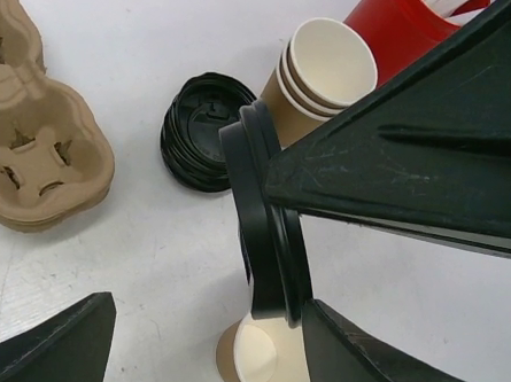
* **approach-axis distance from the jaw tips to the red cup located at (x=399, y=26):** 36cm.
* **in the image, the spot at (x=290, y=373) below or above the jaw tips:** Below.
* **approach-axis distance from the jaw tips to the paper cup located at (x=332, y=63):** 31cm.
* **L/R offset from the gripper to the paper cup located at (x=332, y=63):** 10cm to the right.
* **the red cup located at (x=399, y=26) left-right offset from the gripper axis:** 17cm to the right.
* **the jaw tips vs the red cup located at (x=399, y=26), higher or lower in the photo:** Lower.
